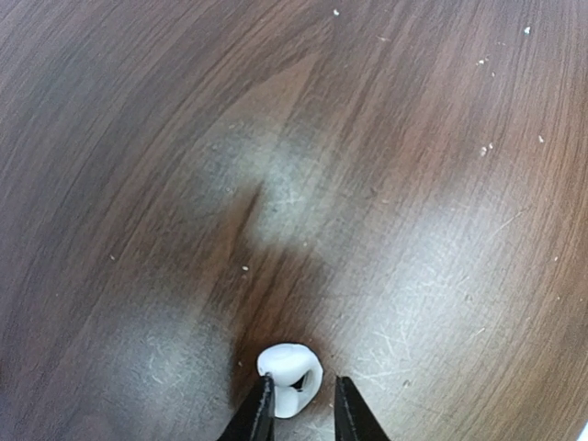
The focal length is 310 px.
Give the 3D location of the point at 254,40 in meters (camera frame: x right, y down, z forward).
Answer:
(-0.020, -0.079, 0.111)

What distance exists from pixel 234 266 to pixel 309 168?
44 mm

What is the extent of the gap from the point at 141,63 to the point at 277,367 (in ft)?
0.44

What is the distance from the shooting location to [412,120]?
11.5cm

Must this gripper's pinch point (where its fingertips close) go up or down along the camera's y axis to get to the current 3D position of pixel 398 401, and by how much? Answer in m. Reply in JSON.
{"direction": "down", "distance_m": 0.017}

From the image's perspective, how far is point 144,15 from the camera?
0.11 m

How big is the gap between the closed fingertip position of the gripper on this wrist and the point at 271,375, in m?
0.01

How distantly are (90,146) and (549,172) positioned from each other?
0.21m

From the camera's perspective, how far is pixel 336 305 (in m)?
0.11

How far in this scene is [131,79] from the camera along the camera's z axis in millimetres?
106

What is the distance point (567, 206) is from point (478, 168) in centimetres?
6.5

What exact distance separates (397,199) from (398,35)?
77mm

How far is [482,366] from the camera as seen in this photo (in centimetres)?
11.3

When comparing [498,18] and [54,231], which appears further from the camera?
[498,18]

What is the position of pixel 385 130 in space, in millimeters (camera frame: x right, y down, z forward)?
(33, -39, 114)

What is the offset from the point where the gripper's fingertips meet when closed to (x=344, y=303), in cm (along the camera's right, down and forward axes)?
(1.4, -2.6, 1.6)

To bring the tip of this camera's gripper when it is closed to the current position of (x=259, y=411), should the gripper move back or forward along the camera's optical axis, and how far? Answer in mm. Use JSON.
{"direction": "back", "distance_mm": 23}

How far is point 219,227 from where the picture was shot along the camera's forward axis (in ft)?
0.35

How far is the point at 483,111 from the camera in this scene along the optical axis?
0.12 m

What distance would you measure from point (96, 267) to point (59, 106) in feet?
0.25

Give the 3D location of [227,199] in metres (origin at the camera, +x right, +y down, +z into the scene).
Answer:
(-0.027, -0.011, 0.108)

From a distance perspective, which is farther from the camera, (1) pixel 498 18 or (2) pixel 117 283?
(1) pixel 498 18

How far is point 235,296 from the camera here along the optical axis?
0.349 ft

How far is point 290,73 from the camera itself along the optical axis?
0.367 ft
